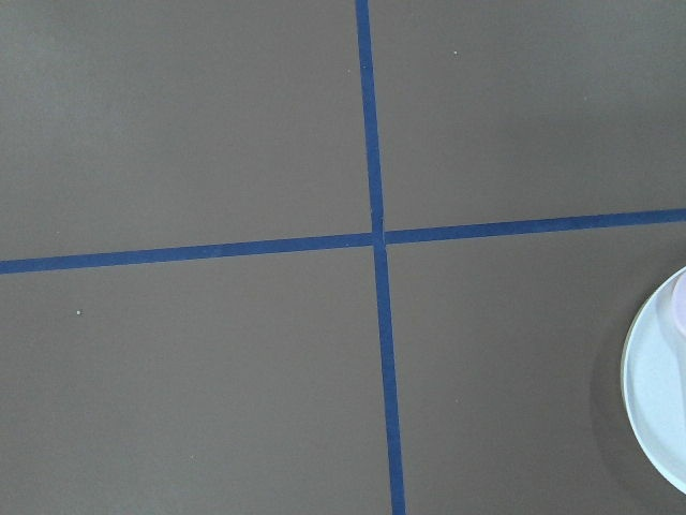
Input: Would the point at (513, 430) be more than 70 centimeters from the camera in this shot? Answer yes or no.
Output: No
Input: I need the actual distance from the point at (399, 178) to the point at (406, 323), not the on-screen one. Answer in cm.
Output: Around 10.8 centimeters, point to point.
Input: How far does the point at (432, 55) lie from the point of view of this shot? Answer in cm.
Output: The depth is 39.7 centimeters.
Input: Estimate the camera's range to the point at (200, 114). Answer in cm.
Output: That's 39.8 centimeters.
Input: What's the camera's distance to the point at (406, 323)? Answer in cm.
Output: It's 38.9 centimeters away.
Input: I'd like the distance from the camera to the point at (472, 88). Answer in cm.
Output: That's 39.6 centimeters.
